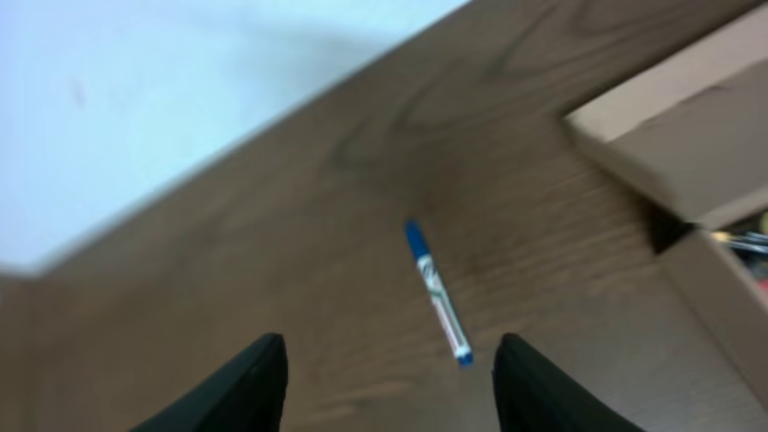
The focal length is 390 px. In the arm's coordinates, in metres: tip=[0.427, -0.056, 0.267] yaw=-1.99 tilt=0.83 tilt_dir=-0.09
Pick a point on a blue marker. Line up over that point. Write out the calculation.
Blue marker: at (441, 301)
Going straight down, the gripper lands at: (491, 348)
Error right in the image ≈ -0.040 m
Error up in the image ≈ 0.040 m
Image right, in the arm's axes = (cos(yaw), sin(yaw)) = (cos(-1.99), sin(-1.99)) = (-0.407, -0.913)
Image up, in the arm's axes = (-sin(yaw), cos(yaw)) = (0.913, -0.407)
Move = error right × image right + error up × image up = -0.040 × (-0.407, -0.913) + 0.040 × (0.913, -0.407) = (0.053, 0.020) m
New position = tip + move = (0.427, -0.056) + (0.053, 0.020) = (0.480, -0.036) m
Distance to move = √(0.053² + 0.020²) = 0.057 m
Lined up already (within 0.02 m)? 0.057 ≥ 0.02, so no
